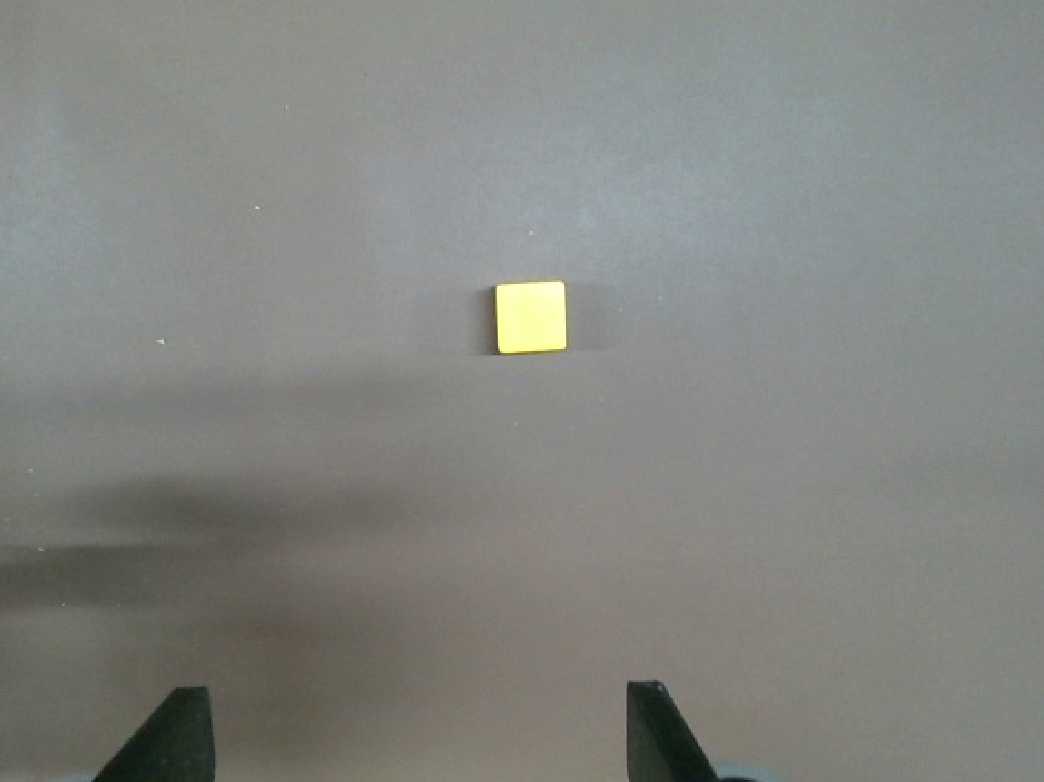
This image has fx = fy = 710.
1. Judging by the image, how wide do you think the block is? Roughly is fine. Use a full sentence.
Measured across, the block comes to 5 cm.
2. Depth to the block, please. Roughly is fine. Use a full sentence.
Along the camera's viewing axis, the block is 52 cm out.
